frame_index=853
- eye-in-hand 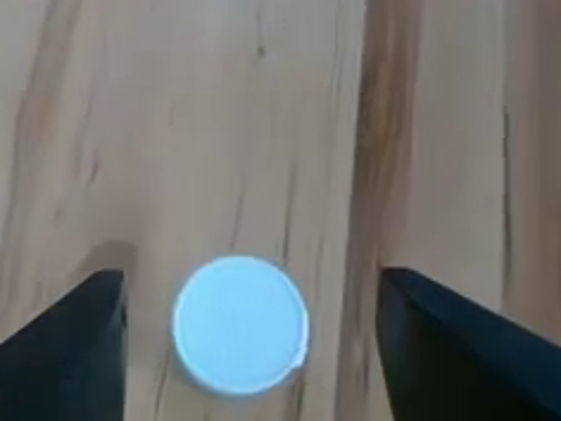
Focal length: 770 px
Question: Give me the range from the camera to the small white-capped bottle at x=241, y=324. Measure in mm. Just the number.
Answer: 149

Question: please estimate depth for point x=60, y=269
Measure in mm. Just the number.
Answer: 205

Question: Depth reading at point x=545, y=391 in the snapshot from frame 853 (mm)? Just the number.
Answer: 73

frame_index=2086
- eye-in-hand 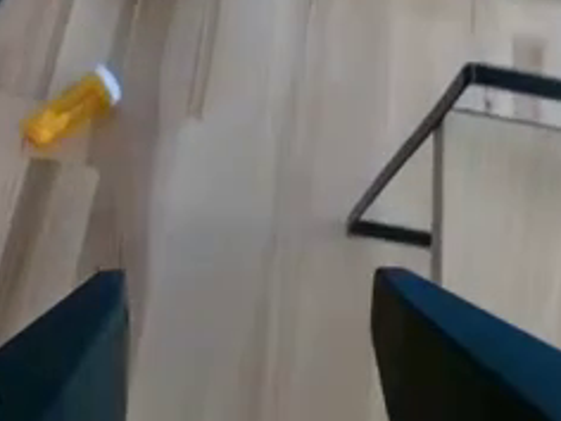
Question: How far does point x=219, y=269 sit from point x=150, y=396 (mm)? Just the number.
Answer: 83

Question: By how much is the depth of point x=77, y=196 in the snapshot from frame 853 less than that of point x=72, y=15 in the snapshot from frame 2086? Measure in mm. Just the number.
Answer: 291

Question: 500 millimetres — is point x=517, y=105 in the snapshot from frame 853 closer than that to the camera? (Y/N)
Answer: Y

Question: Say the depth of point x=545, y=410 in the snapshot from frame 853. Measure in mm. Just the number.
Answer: 70

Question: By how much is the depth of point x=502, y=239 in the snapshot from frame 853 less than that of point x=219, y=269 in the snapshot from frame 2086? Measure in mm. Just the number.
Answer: 231

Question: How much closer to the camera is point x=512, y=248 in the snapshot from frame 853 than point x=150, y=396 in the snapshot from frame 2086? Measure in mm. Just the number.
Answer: 195

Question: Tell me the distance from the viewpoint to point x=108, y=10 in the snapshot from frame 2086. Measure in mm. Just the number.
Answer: 510

